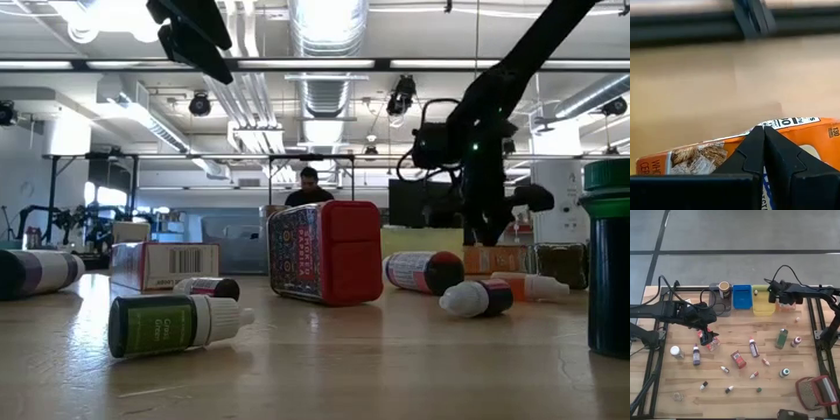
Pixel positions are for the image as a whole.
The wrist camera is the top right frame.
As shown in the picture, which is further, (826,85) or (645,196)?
(826,85)

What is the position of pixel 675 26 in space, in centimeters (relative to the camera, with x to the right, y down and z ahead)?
(-4.1, -5.5, 13.6)

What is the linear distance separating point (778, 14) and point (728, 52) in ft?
0.155

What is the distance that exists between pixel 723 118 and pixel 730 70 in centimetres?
3.7

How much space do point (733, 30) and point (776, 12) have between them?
35mm

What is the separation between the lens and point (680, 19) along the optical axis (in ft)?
0.443

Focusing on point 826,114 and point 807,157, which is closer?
point 807,157

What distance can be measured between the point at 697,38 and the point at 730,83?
0.132 feet

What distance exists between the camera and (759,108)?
0.478 ft

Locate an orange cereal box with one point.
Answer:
(823,146)

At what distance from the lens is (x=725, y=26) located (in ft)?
0.448

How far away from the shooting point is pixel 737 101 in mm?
145

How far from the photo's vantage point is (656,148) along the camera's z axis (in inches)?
5.35

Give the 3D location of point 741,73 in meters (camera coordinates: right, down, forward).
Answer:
(0.005, -0.024, 0.149)

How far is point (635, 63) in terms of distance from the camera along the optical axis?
0.143m

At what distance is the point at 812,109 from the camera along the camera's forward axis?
5.84 inches

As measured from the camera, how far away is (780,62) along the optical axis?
15.2cm

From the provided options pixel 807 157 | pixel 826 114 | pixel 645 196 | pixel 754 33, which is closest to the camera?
pixel 645 196
